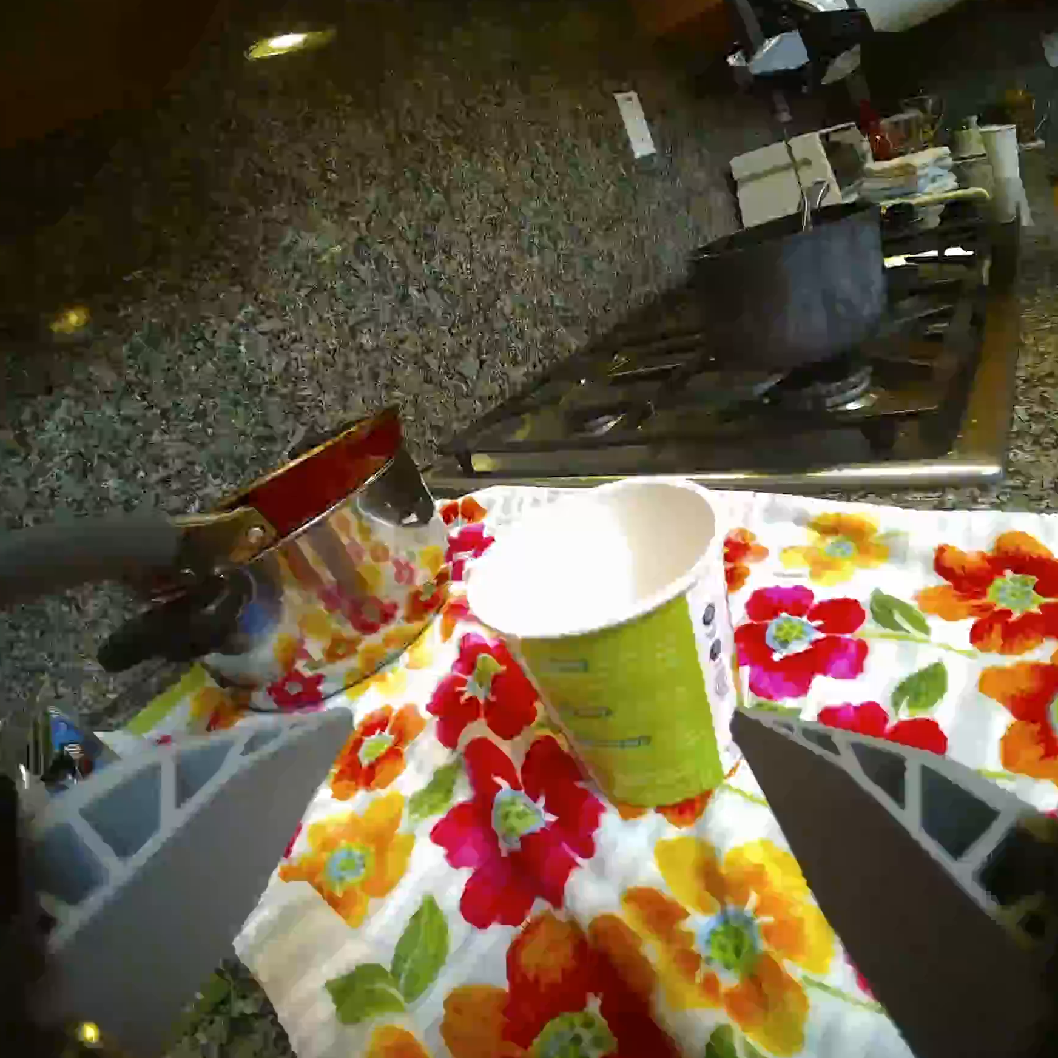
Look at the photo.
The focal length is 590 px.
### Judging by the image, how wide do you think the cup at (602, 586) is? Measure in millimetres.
About 66 millimetres.

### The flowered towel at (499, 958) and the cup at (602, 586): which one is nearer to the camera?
It's the flowered towel.

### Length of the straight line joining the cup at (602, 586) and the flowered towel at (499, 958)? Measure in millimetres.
I'd say 133 millimetres.

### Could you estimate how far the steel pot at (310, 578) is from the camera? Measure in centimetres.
I'd say 31.2 centimetres.

